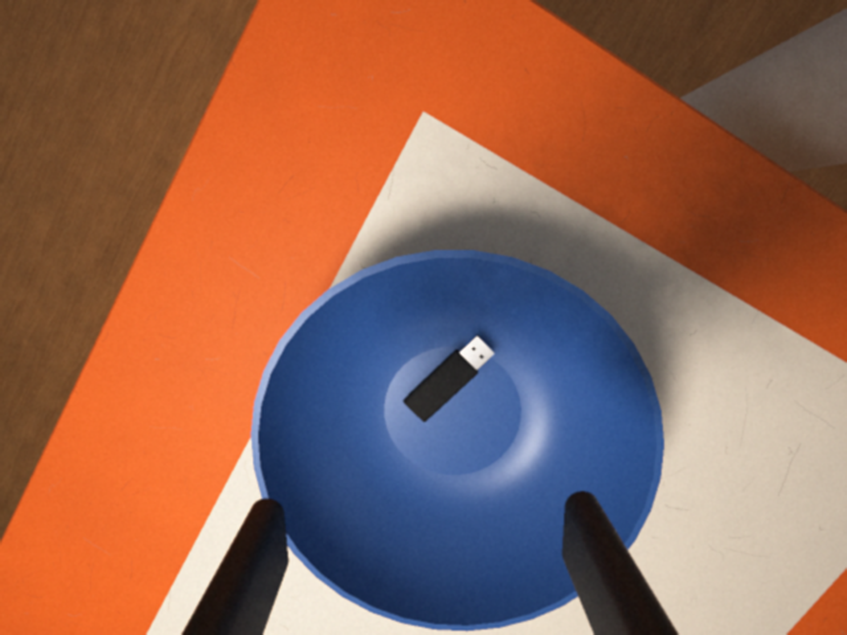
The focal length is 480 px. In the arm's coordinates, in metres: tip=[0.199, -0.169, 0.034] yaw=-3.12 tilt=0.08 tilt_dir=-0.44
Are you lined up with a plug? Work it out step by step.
Plug: pixel (447, 379)
Where the gripper would land: (436, 395)
Offset right in the picture ≈ 0.005 m
Offset up in the picture ≈ 0.009 m
Picture right, in the arm's axes = (cos(yaw), sin(yaw)) = (cos(-3.12), sin(-3.12)) = (-1.000, -0.022)
Picture up, in the arm's axes = (-sin(yaw), cos(yaw)) = (0.022, -1.000)
Move = offset right · picture right + offset up · picture up = 0.005 · (-1.000, -0.022) + 0.009 · (0.022, -1.000) = (-0.005, -0.009) m
Goal = tip + move = (0.199, -0.169) + (-0.005, -0.009) = (0.194, -0.178) m
Length of the move = √((-0.005)² + (-0.009)²) = 0.010 m
Lined up (within 0.02 m)? 0.010 < 0.02, so yes
